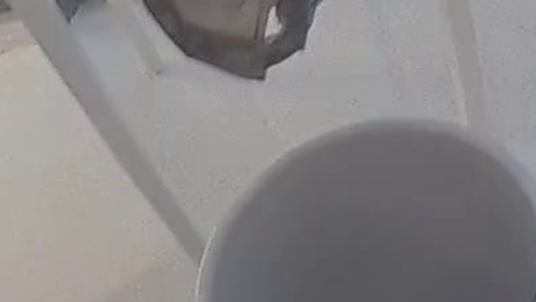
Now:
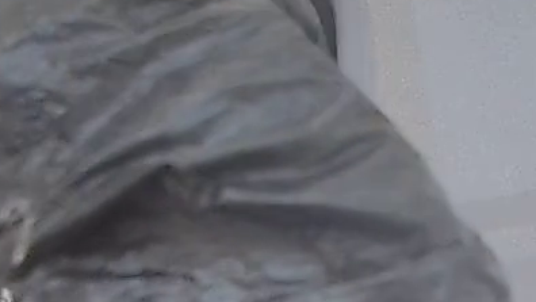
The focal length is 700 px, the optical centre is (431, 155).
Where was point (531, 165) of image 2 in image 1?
out of view
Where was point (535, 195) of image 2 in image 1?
out of view
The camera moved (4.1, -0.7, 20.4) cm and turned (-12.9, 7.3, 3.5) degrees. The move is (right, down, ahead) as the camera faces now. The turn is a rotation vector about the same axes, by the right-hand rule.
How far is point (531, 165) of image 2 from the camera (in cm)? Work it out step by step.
Match in image 1: out of view, so can't triangulate
Depth by eye ≈ 44.3 cm
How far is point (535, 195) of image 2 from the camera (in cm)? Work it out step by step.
Match in image 1: out of view, so can't triangulate
Depth by eye ≈ 43.3 cm
